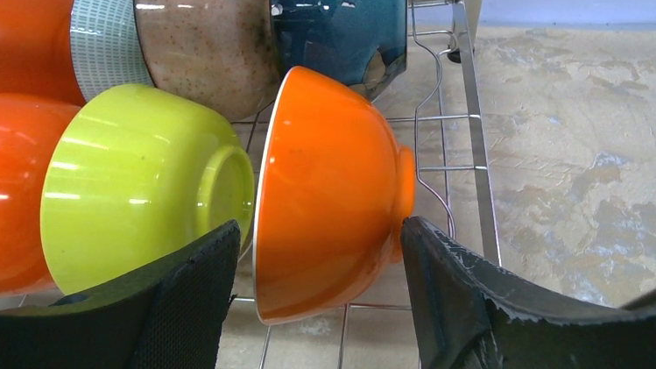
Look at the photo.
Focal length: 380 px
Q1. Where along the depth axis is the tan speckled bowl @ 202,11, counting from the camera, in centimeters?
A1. 19.2 centimeters

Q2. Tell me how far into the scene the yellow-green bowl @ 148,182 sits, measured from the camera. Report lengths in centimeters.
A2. 14.4 centimeters

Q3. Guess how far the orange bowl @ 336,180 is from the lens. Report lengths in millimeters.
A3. 133 millimeters

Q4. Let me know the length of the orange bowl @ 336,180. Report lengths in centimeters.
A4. 8.9 centimeters

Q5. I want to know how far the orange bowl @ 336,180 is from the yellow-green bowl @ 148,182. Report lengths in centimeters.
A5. 7.4 centimeters

